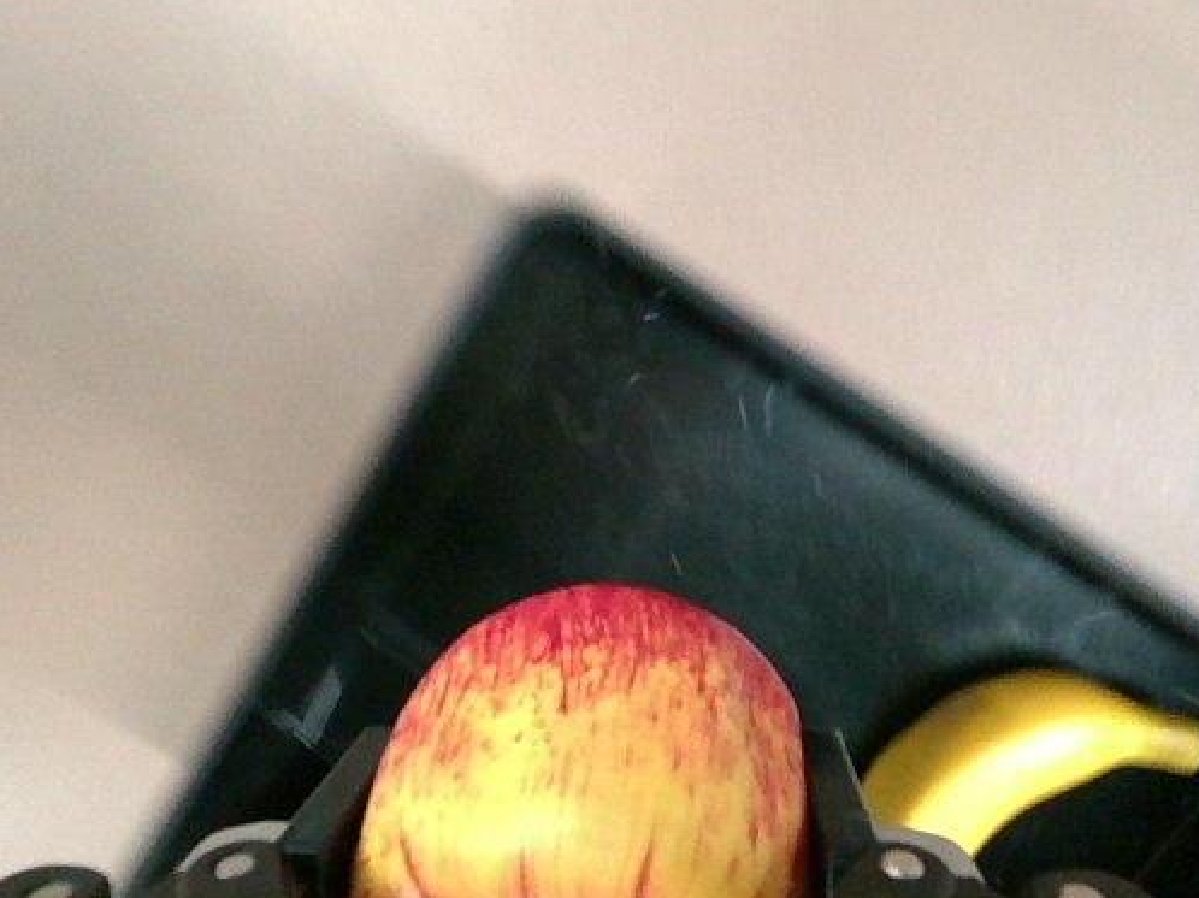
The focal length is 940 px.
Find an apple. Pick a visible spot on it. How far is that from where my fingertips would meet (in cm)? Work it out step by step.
Where the fingertips would meet: at (599, 801), depth ≈ 16.4 cm
Apple: at (581, 786), depth ≈ 11.7 cm
Forward = object depth − fingertip depth = 11.7 − 16.4 = -4.7 cm
Right of the fingertips ≈ 0.1 cm
Down from the fingertips ≈ -2.0 cm
Distance = √(forward² + right² + down²) = √((-4.7)² + 0.1² + (-2.0)²) = 5.1 cm
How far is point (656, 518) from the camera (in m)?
0.330
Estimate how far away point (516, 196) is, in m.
0.312
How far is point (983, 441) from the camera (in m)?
0.321
